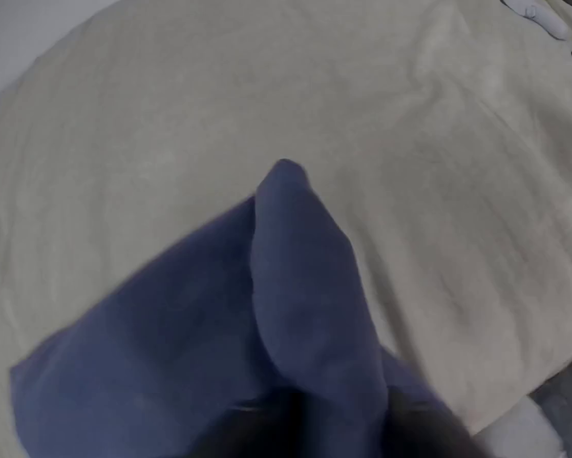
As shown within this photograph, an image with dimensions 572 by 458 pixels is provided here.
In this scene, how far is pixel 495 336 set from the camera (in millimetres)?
128

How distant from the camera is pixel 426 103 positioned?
202mm

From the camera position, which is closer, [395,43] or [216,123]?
[216,123]

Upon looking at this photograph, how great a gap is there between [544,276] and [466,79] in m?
0.188

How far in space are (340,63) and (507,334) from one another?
24.9 centimetres

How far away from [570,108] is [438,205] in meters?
0.228

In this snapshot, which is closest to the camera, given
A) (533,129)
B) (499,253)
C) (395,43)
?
(499,253)

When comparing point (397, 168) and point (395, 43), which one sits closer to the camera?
point (397, 168)

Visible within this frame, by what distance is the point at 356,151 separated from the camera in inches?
7.48

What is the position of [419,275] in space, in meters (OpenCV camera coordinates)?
(0.075, 0.026, 0.150)

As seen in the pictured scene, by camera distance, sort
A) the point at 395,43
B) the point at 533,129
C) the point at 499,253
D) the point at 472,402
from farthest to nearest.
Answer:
the point at 395,43
the point at 533,129
the point at 499,253
the point at 472,402

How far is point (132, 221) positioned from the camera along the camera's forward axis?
0.634ft

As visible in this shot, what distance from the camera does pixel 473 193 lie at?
0.165 metres

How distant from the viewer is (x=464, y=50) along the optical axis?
0.228 meters

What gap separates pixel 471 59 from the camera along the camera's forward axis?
8.73 inches

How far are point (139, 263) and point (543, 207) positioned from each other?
11.17 inches

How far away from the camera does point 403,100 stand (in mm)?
206

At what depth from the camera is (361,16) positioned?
0.268 m

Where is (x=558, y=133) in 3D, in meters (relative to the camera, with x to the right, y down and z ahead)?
(0.240, -0.098, 0.175)

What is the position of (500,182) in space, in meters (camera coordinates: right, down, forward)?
(0.148, -0.037, 0.165)

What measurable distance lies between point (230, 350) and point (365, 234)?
100 mm

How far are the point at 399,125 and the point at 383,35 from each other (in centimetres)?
13.6

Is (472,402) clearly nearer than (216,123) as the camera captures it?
Yes
